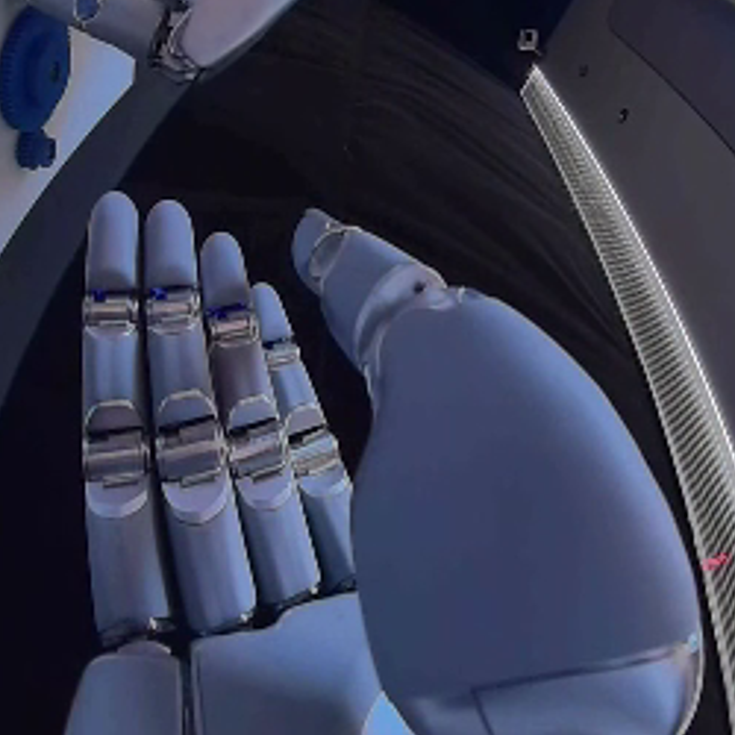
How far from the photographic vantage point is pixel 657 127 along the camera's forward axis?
151.1 cm

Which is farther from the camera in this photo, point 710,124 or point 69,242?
point 710,124

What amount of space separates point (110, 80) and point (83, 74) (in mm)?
52

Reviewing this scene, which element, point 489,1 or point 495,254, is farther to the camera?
point 489,1

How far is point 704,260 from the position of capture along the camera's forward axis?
1.25 m

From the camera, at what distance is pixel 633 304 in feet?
5.25

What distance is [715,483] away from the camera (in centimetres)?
107.3

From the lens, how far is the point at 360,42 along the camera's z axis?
1637 millimetres

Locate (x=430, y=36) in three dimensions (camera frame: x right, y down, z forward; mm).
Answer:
(405, -1789, 2274)

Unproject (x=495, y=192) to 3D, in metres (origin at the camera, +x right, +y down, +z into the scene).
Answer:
(0.540, -0.598, 1.557)

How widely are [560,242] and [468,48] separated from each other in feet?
5.47

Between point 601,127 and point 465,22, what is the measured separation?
1.20 metres

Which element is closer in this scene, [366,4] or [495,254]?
[495,254]

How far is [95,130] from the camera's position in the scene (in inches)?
10.72

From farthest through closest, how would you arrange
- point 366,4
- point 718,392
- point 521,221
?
point 366,4, point 521,221, point 718,392

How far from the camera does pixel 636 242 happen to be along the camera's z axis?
162.3 centimetres

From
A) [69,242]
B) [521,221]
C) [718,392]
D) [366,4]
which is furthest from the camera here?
[366,4]

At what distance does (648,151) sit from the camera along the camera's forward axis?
5.147 feet

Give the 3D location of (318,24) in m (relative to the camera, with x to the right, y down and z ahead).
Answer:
(-0.235, -1.233, 1.514)

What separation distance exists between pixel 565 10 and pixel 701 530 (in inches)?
115.68

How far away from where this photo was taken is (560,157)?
87.66 inches

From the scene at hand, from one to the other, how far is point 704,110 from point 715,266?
0.63 meters

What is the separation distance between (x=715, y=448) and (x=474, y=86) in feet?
6.88
